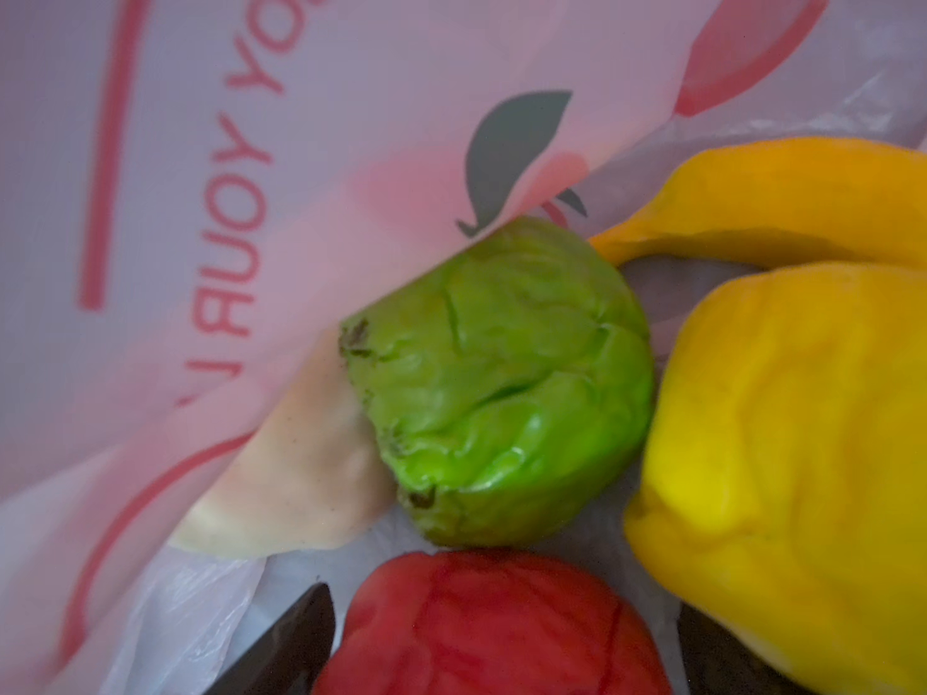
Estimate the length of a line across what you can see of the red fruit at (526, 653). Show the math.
Physical size ≈ 6.3 cm
Edge pixels: (336, 653), (657, 653)
Size in the image = 657 - 336 = 321 px
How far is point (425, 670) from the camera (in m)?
0.073
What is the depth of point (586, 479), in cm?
9.3
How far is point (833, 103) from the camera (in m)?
0.125
